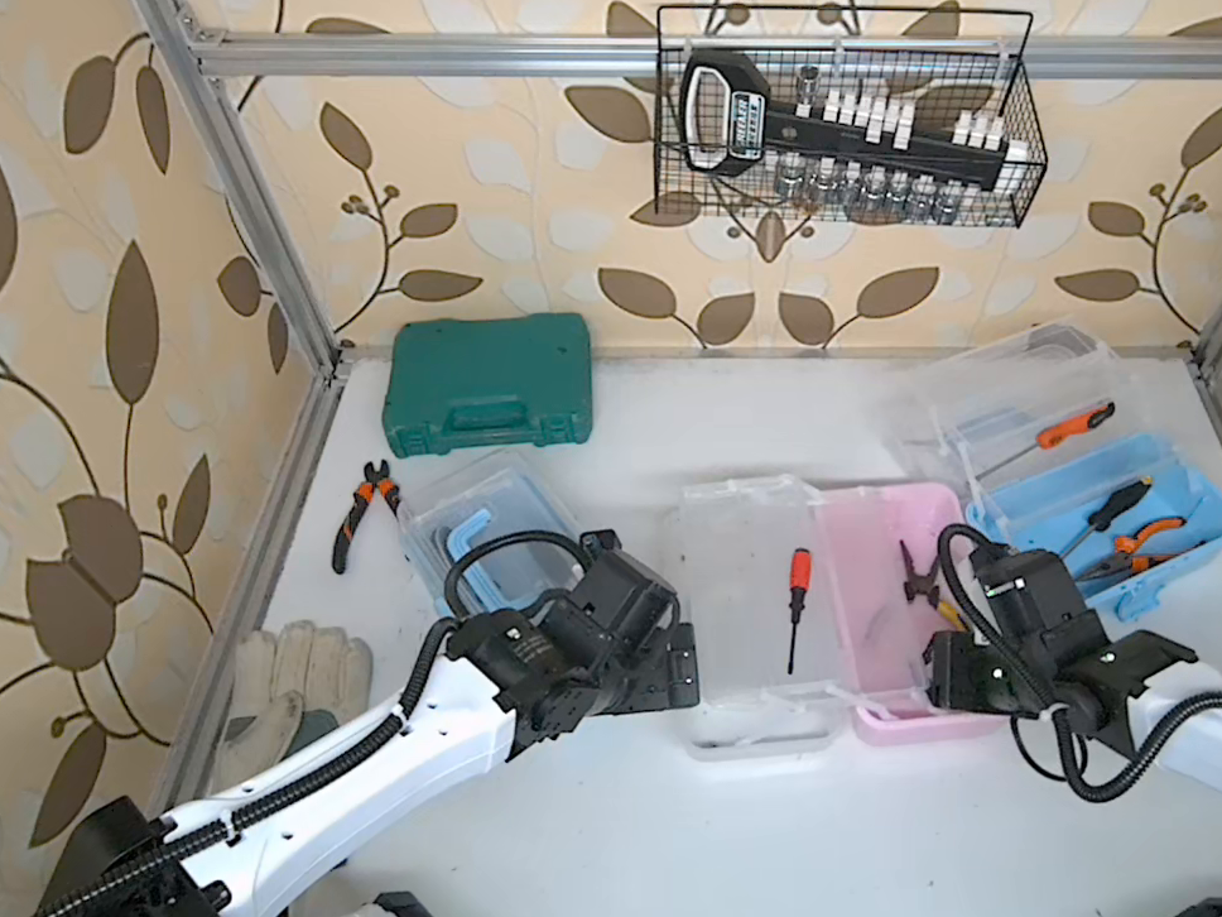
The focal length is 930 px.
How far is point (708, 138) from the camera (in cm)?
88.6
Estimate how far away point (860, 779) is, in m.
0.893
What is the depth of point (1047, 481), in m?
1.011
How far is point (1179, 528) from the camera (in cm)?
104.1
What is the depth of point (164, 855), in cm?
41.6
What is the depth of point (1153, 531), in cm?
103.8
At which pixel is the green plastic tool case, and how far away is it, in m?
(460, 383), 1.158 m
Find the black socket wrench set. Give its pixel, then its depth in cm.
(842, 153), 86.7 cm
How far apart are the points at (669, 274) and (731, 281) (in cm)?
7.9
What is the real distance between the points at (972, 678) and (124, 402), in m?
0.807
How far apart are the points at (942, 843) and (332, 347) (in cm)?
96.6
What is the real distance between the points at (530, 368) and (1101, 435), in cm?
68.4
